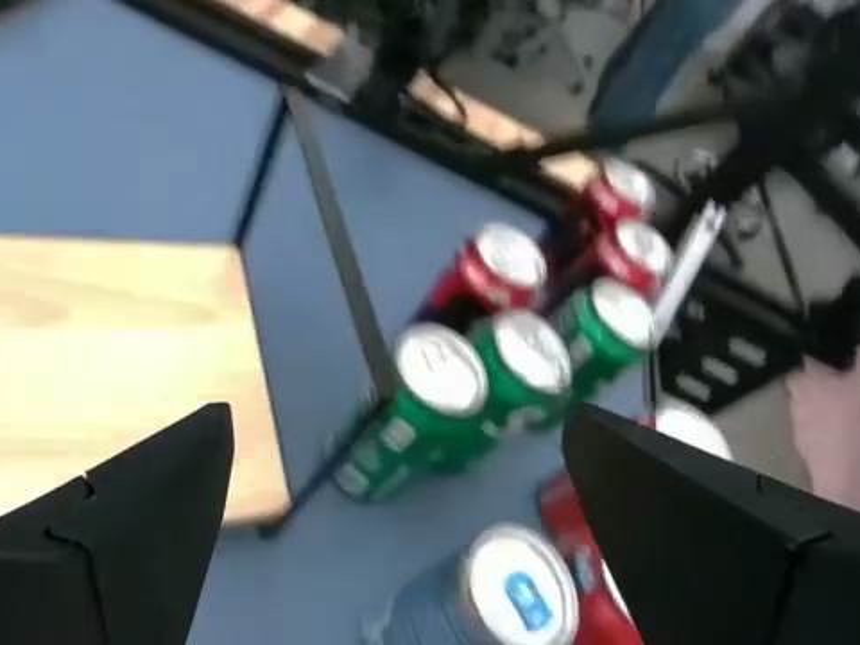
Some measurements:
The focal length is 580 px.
how far is the hand from the wood board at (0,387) at the finger tips
Answer in cm. A rough figure will do. approximately 28 cm
How far away along the pointing direction is the green cans from the gripper fingertips? Answer in cm. A rough figure will do. approximately 19 cm
How far must I translate sideways so my jaws align with the green cans? Answer in cm. A rough figure will do. 5 cm right
